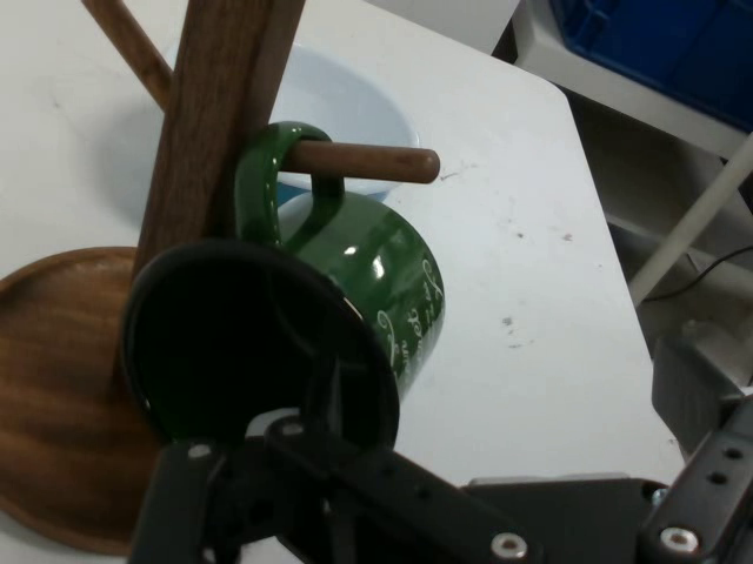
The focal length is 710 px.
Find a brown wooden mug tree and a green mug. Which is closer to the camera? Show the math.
Brown wooden mug tree: at (79, 447), depth ~ 27.0 cm
Green mug: at (357, 241), depth ~ 22.2 cm
Depths: 22.2 < 27.0
Closer to the camera: green mug
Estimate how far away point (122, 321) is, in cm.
22.4
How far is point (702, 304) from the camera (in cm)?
160.7
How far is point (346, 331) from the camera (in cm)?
19.7
